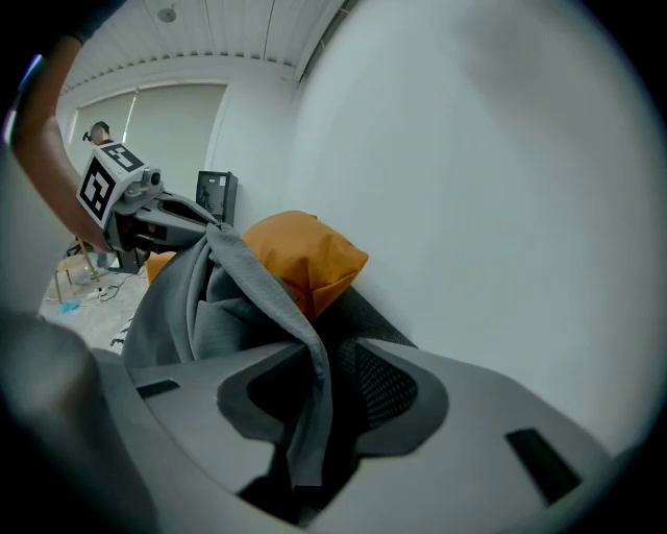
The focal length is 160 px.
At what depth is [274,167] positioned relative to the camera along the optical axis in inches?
70.21

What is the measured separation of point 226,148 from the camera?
4.868 ft

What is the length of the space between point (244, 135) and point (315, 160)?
73.33 inches

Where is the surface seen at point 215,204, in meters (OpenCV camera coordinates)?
(-1.306, -0.672, 1.404)

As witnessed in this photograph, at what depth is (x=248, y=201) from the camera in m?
1.84

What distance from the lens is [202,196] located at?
1.32m

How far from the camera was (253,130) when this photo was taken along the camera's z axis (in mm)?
1514

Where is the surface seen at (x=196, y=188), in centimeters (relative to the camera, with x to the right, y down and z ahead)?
(-150.5, -85.1, 127.0)

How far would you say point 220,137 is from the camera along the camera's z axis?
1.39m

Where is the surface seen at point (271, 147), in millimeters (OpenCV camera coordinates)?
(-828, -1545, 1673)

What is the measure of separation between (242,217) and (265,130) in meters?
1.19

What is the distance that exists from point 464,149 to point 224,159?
7.981 feet

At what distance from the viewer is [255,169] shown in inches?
67.62

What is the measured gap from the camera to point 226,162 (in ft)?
5.09

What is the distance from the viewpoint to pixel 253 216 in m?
1.93
